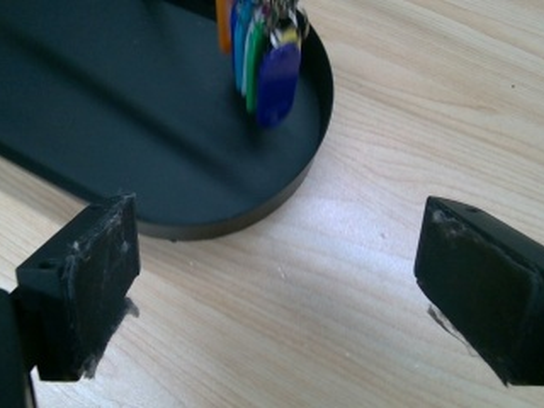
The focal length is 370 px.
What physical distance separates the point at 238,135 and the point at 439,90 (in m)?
0.128

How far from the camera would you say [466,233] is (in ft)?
0.266

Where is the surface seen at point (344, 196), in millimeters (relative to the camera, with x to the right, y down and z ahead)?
(39, -4, 207)

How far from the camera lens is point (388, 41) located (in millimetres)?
246

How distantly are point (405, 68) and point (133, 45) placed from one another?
0.173 metres

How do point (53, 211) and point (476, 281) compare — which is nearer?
point (476, 281)

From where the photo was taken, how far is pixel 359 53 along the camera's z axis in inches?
9.48

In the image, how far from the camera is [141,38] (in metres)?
0.230

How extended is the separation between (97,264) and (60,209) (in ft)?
0.467

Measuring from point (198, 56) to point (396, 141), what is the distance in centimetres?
13.1

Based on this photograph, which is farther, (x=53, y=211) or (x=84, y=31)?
(x=84, y=31)

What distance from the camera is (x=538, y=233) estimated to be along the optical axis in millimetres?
208

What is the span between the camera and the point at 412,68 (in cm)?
23.9

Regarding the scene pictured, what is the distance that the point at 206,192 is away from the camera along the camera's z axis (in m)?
0.199

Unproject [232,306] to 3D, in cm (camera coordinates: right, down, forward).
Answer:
(-2.0, 5.1, 18.3)

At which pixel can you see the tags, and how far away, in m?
[260, 51], 0.166 m

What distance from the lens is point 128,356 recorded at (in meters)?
0.172

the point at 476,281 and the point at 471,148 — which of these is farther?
the point at 471,148
